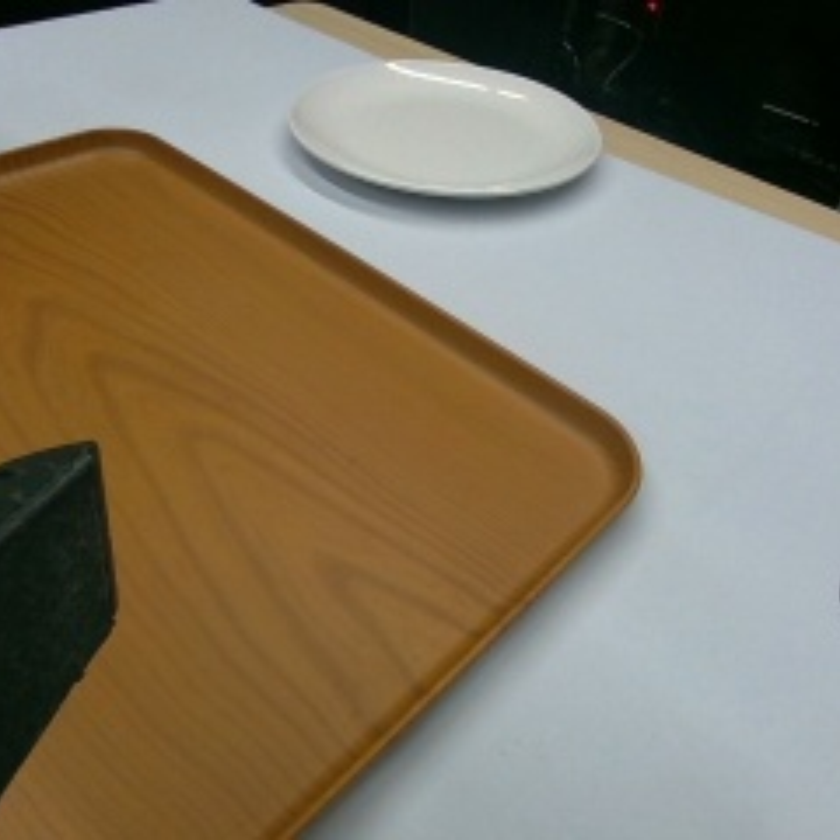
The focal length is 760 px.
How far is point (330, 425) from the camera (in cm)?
29.9
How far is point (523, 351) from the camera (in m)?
0.347
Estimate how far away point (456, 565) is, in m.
0.257
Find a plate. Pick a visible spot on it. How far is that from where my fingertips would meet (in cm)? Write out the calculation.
Where the fingertips would meet: pixel (472, 463), depth ~ 11.2 cm
Plate: pixel (446, 124), depth ~ 51.1 cm
Forward = object depth - fingertip depth = 51.1 - 11.2 = 39.9 cm
Right of the fingertips ~ 1.4 cm
Down from the fingertips ~ -20.5 cm
Total distance = sqrt(forward**2 + right**2 + down**2) = sqrt(39.9**2 + 1.4**2 + (-20.5)**2) = 44.9 cm
